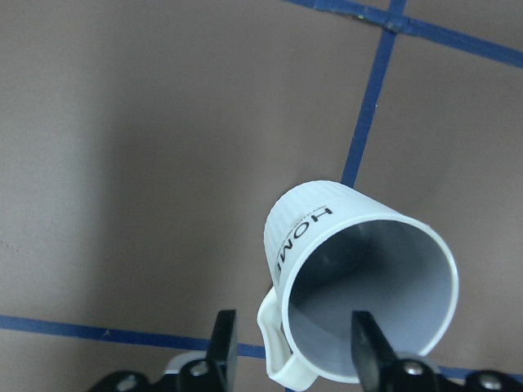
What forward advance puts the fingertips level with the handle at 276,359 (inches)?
1.8 in along the approach axis.
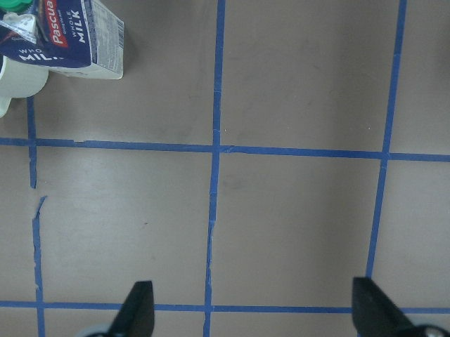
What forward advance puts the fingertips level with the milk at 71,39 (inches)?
5.9 in along the approach axis.
